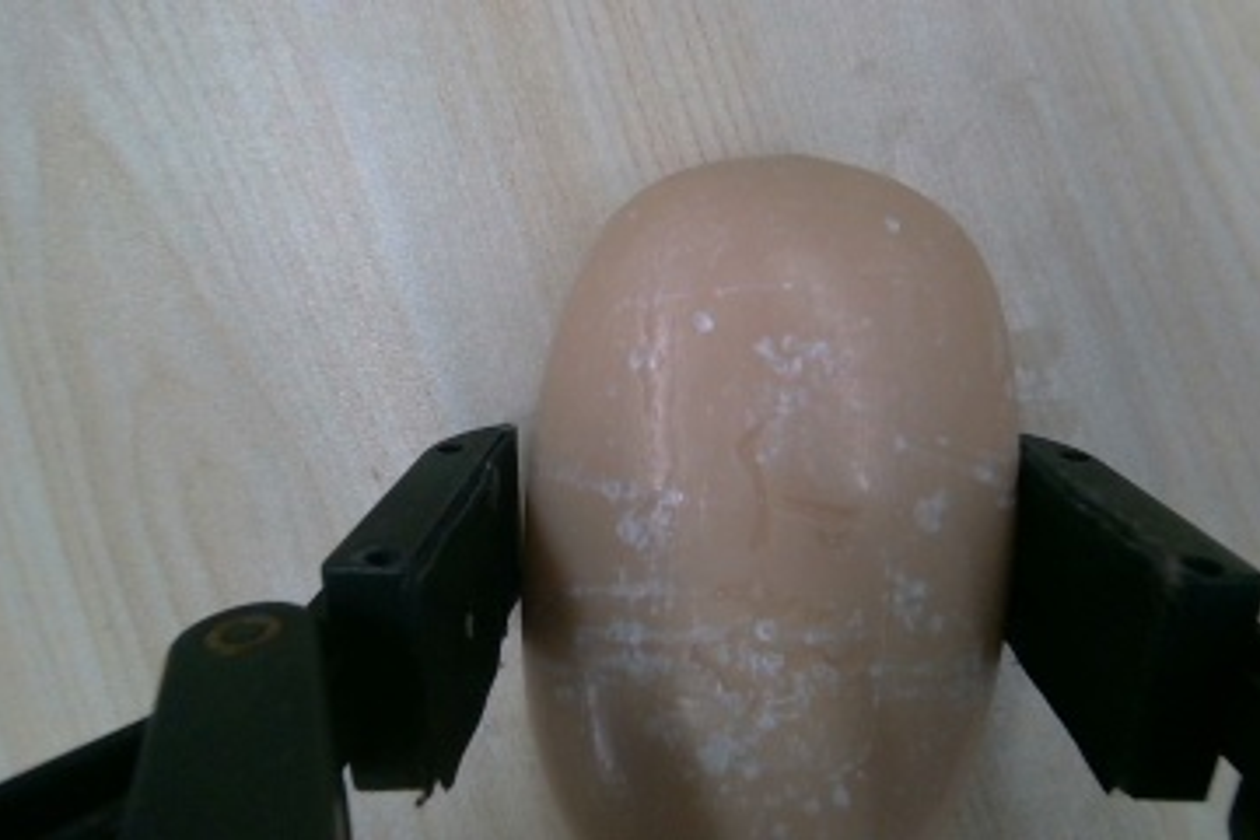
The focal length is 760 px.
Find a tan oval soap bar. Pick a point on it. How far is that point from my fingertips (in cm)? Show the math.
Where the fingertips would meet: at (734, 463), depth ≈ 11.2 cm
Tan oval soap bar: at (771, 498), depth ≈ 6.9 cm
Ahead = object depth - fingertip depth = 6.9 - 11.2 = -4.3 cm
Right of the fingertips ≈ 0.0 cm
Down from the fingertips ≈ 0.1 cm
Total distance = sqrt(ahead^2 + right^2 + down^2) = sqrt((-4.3)^2 + 0.0^2 + 0.1^2) = 4.3 cm
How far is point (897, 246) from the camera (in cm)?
7.4
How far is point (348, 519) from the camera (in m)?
0.11
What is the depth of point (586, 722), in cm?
7.4
